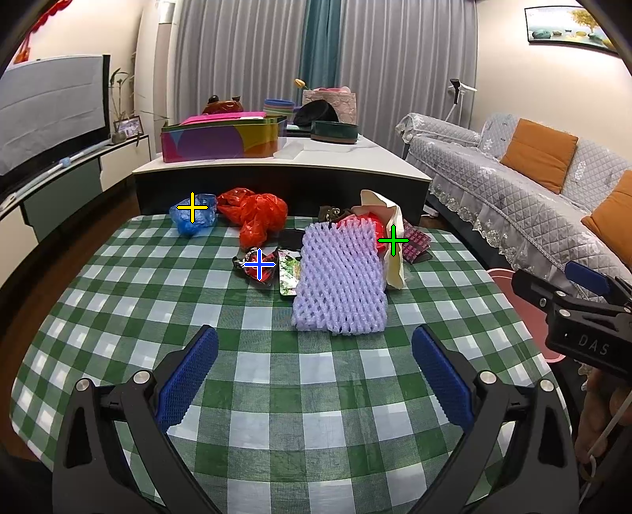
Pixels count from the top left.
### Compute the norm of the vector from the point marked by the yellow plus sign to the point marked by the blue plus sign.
The distance from the point marked by the yellow plus sign to the point marked by the blue plus sign is 17.7 cm.

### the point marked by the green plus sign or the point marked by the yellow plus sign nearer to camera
Weighing the point marked by the green plus sign against the point marked by the yellow plus sign for camera distance, the nearer is the point marked by the green plus sign.

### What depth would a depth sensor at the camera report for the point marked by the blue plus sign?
Looking through the camera, the point marked by the blue plus sign is about 28.7 cm away.

